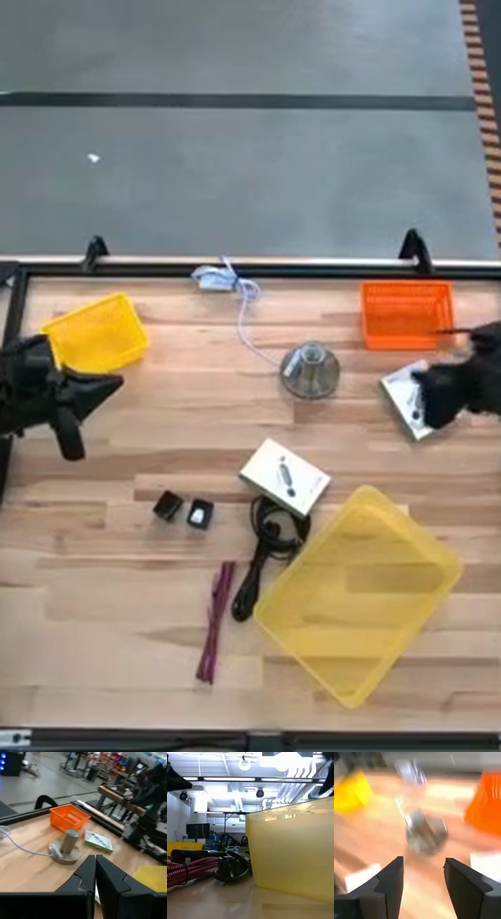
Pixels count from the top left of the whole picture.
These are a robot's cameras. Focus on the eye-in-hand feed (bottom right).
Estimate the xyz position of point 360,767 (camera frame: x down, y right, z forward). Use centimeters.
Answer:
(-31.2, -26.2, 67.8)

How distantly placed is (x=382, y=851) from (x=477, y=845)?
23.4 centimetres

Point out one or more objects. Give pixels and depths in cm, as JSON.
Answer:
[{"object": "silver metal dome", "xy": [426, 835], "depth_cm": 34.7}]

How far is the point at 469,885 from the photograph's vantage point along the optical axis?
0.070m

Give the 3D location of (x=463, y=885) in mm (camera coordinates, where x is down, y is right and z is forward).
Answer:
(25, 23, 75)

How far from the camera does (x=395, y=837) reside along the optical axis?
0.400 m

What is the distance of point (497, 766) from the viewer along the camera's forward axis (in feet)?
1.208

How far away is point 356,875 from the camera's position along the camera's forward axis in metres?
0.361

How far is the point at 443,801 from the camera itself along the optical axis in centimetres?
39.0

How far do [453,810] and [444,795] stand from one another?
0.194 feet

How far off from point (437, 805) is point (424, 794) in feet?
0.207

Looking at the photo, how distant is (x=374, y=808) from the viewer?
0.498 m

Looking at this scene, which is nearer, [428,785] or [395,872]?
[395,872]

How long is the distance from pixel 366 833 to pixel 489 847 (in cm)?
34.0

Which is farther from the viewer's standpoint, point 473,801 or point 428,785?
point 428,785

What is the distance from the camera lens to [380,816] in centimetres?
46.7

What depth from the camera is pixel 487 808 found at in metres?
0.332

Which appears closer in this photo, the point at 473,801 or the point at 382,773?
the point at 473,801
